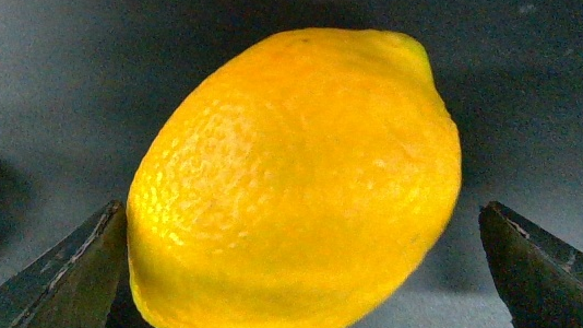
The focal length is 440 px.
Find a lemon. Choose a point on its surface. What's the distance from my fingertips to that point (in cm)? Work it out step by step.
Where the fingertips would meet: at (298, 218), depth ≈ 10.0 cm
Lemon: at (297, 192), depth ≈ 7.7 cm
Forward = object depth - fingertip depth = 7.7 - 10.0 = -2.3 cm
Right of the fingertips ≈ -0.2 cm
Down from the fingertips ≈ -1.0 cm
Straight-line distance = √(forward² + right² + down²) = √((-2.3)² + (-0.2)² + (-1.0)²) = 2.5 cm
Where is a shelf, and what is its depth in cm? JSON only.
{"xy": [14, 16], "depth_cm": 15.5}
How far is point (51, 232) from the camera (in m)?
0.147
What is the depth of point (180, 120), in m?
0.092
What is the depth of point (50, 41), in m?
0.152
